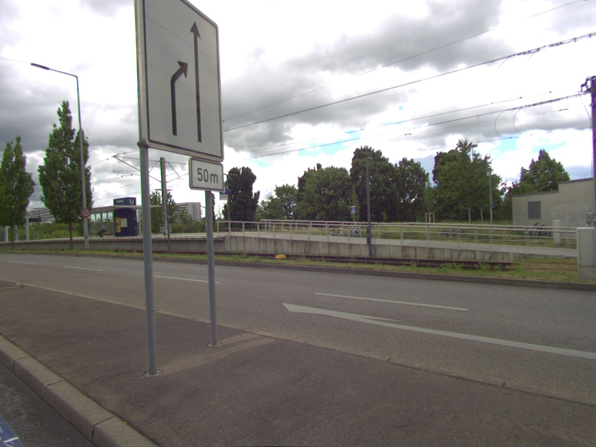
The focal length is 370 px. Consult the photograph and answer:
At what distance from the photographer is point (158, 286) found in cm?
954

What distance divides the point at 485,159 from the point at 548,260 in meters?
19.1

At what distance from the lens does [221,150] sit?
4343 millimetres

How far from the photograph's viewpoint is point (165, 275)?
39.1ft

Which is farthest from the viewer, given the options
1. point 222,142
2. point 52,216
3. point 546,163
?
point 546,163

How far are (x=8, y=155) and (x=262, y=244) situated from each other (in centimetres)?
2567

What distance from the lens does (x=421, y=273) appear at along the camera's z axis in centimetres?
1032

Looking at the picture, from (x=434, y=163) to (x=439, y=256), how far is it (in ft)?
105

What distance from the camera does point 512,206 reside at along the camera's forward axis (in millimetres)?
36043

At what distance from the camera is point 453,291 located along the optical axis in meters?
8.18

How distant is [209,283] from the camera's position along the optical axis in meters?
9.75

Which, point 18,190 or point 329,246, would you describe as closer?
point 329,246

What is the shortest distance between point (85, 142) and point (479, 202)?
31.1 meters

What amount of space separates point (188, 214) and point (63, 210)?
26915mm

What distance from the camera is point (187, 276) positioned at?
1144 centimetres

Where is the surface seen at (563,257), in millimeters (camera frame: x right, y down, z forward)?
(9615, 1196, 14126)

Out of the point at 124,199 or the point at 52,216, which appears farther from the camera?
the point at 124,199

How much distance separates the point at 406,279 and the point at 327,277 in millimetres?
2133

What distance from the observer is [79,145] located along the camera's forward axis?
25529 mm

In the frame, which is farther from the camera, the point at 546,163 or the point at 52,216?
the point at 546,163

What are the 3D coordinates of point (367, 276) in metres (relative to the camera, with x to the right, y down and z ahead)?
(1.95, 1.46, 10.68)

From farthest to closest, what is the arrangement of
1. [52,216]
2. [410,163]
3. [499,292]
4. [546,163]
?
1. [410,163]
2. [546,163]
3. [52,216]
4. [499,292]

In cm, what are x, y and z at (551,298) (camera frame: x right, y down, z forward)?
(478, 138, 734)
